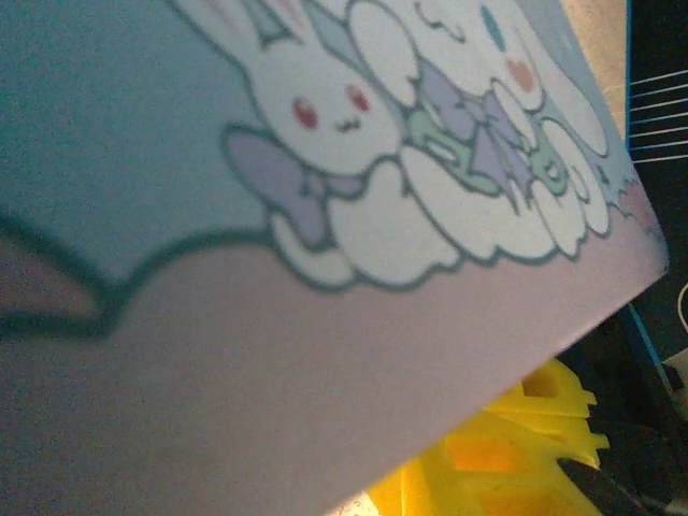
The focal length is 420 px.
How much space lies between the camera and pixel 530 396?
0.11 meters

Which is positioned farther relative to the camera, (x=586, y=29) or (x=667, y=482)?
(x=586, y=29)

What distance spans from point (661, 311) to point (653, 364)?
0.57m

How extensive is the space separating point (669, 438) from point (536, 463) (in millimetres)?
81

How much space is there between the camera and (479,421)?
0.07 metres

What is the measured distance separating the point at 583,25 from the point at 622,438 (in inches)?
17.41

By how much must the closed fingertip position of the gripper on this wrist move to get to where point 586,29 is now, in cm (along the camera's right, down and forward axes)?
(24.2, -26.3, 32.2)

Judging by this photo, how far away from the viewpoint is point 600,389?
0.12 meters

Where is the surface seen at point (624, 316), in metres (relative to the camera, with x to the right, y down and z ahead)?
(0.089, 0.019, 0.132)

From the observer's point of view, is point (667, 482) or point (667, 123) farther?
point (667, 123)

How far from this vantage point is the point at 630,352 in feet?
0.41

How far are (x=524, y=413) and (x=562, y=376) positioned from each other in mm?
17

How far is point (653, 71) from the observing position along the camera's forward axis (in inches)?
22.55

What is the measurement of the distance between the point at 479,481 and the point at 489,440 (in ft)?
0.04

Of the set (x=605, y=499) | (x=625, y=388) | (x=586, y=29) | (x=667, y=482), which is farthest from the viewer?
(x=586, y=29)

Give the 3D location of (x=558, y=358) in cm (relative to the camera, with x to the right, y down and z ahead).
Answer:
(6.1, 2.9, 11.8)

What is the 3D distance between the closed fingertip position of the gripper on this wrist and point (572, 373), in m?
0.07

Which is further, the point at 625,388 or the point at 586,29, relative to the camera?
the point at 586,29

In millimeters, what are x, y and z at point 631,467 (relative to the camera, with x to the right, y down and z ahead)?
(71, 52, 102)

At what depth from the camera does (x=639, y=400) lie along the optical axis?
119 millimetres

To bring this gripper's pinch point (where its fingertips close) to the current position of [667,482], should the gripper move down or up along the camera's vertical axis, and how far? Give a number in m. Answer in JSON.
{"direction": "down", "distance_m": 0.021}

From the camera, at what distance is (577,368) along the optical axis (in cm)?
11.8

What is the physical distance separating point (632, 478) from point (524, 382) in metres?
0.03

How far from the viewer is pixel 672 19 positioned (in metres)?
0.56

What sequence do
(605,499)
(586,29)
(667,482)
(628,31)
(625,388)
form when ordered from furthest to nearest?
(628,31), (586,29), (625,388), (667,482), (605,499)

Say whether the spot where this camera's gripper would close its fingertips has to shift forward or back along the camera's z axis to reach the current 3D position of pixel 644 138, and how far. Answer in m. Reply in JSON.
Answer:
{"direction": "forward", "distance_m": 0.488}

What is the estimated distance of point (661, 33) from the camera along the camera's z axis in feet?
1.86
